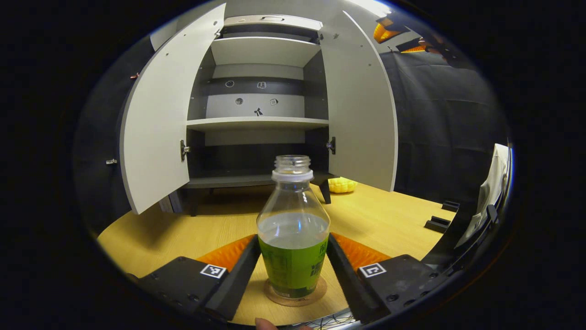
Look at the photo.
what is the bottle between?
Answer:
the bottle is between the two jaws of the gripper.
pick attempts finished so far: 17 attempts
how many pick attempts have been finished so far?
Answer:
17 attempts have been finished so far.
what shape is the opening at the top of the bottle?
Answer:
the opening at the top of the bottle is round.
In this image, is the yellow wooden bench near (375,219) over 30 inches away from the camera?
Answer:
No.
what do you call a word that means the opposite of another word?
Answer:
a word that means the opposite of another is called an antonym.
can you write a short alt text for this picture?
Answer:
a fisheye view of a gripper around an uncapped bottle with a green lower half, in front of an open cabinet.
